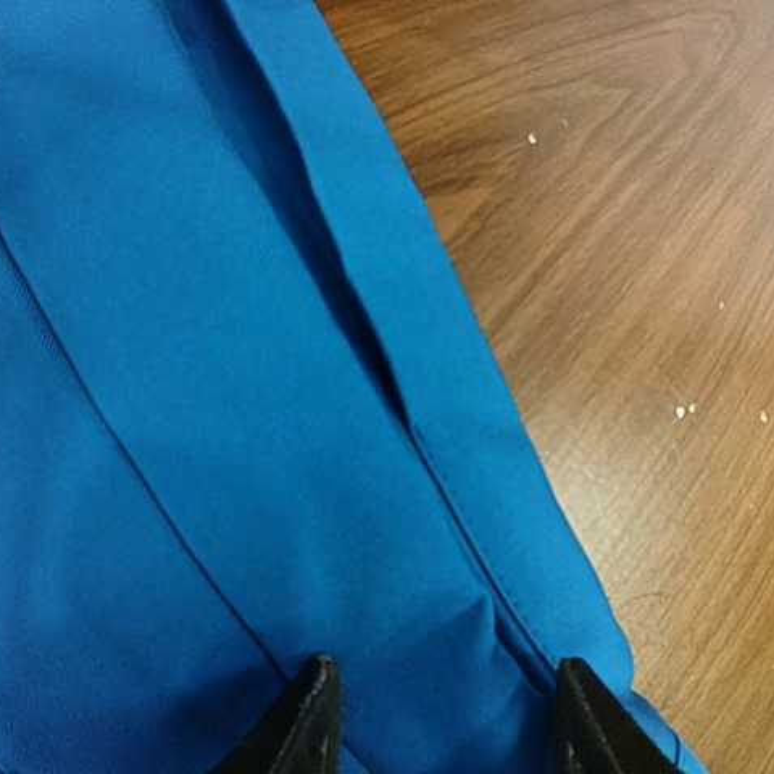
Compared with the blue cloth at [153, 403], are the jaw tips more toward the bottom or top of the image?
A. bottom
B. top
A.
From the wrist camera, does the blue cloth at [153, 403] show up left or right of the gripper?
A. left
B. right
A.
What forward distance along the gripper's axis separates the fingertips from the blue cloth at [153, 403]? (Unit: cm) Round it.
2 centimetres
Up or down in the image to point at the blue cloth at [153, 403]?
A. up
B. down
A.
